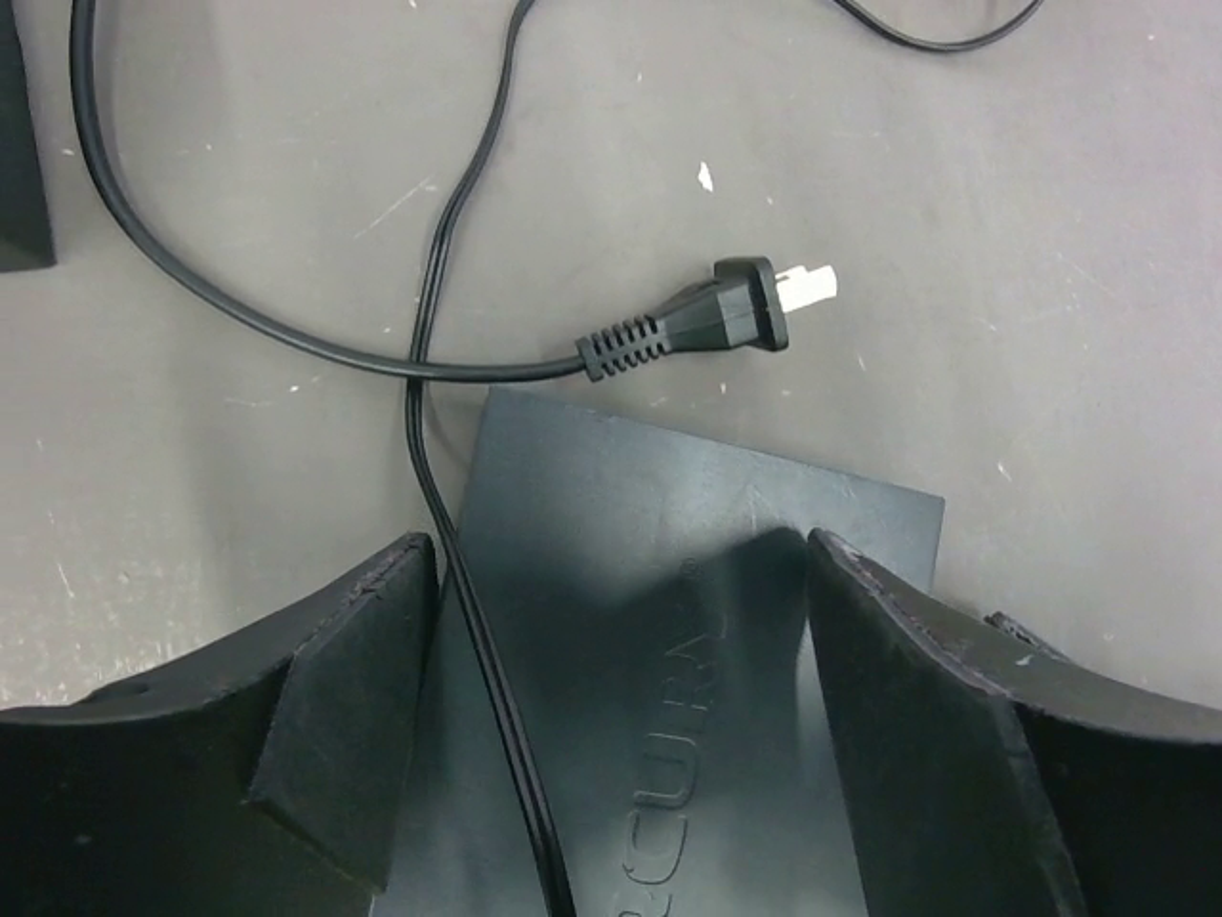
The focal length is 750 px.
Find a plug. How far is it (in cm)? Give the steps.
Location: (739, 306)
Opposite edges: (605, 329), (837, 291)
Apparent size = √((837 − 605)² + (329 − 291)²) = 235 px
True size ≈ 5.1 cm
Depth = focal length × true size / apparent size = 750 × 5.1 / 235 = 16.3 cm
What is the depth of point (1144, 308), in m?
0.203
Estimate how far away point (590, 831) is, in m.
0.143
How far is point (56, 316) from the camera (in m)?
0.146
